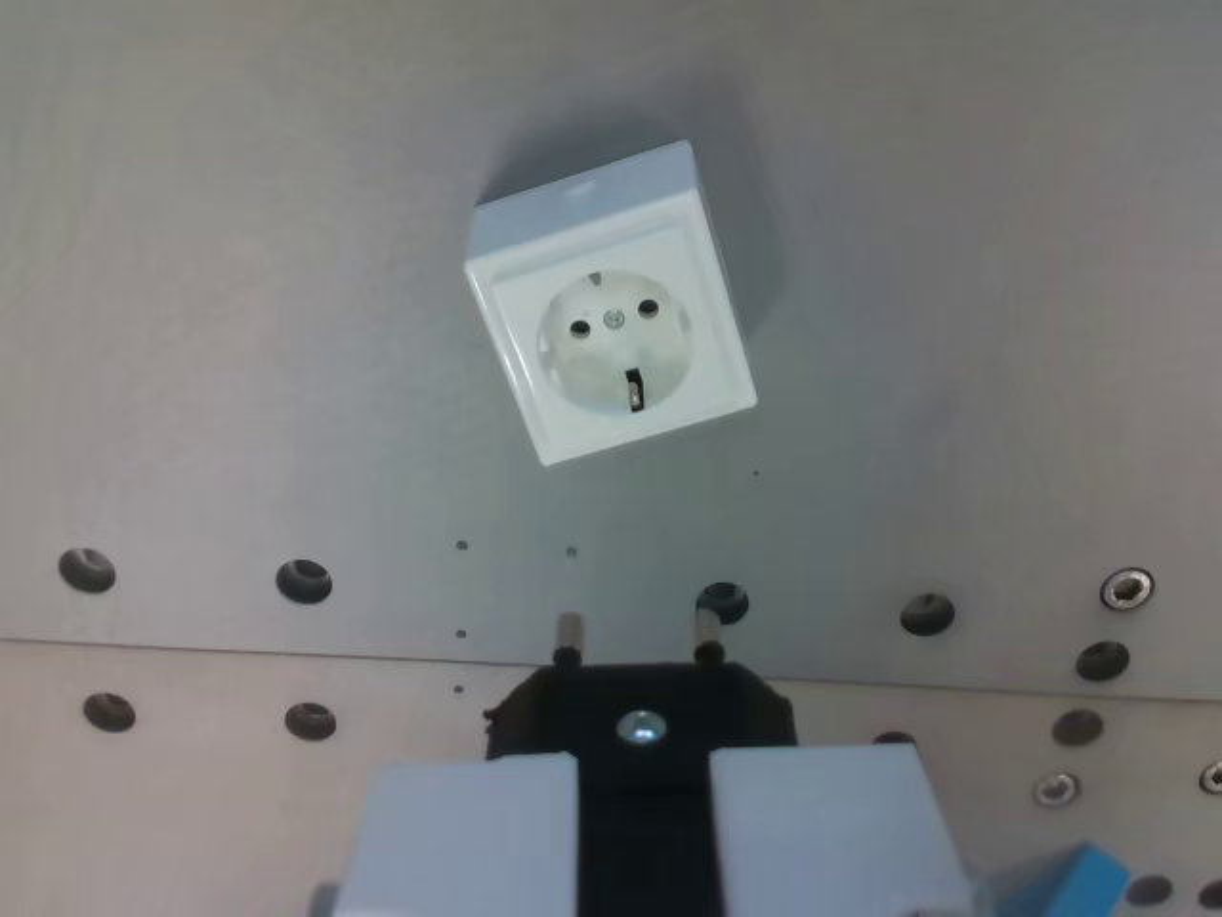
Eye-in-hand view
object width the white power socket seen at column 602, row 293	6.0 centimetres
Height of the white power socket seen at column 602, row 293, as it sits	5.1 centimetres
